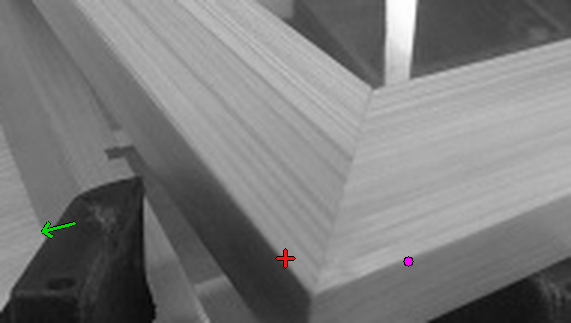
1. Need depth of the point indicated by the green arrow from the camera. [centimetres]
20.3 cm
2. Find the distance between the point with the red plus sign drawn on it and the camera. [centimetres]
6.6 cm
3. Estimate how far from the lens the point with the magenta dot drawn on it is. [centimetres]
6.8 cm
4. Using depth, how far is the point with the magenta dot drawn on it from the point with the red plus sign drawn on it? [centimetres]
1.3 cm
